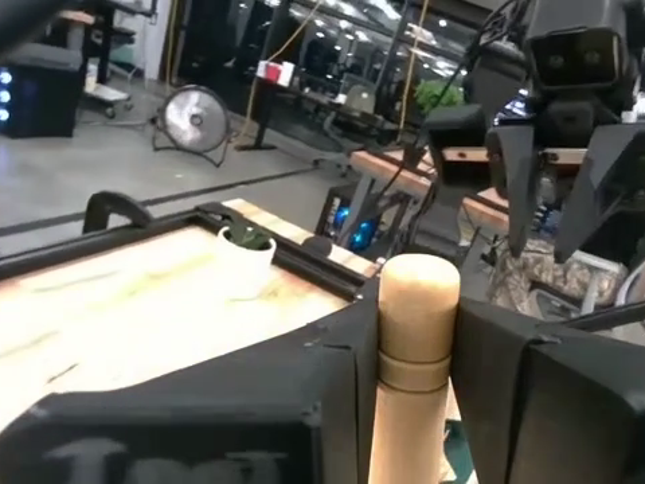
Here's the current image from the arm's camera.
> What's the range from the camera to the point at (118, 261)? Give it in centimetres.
Roughly 59.5 cm from the viewpoint.
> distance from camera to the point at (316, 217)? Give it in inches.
Its depth is about 134.7 in.
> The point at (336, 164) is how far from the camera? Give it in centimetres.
Around 479.9 cm.
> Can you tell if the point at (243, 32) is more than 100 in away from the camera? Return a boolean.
true
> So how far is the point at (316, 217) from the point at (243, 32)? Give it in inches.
Estimated: 99.3 in.
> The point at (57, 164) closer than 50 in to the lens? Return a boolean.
false
